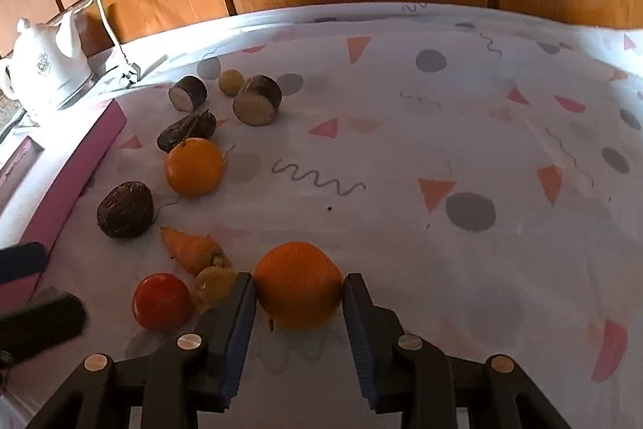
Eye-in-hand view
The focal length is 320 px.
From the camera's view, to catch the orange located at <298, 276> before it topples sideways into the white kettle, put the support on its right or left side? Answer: left
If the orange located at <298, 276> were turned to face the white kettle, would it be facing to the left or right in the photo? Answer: left
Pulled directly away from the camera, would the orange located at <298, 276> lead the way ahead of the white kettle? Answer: no
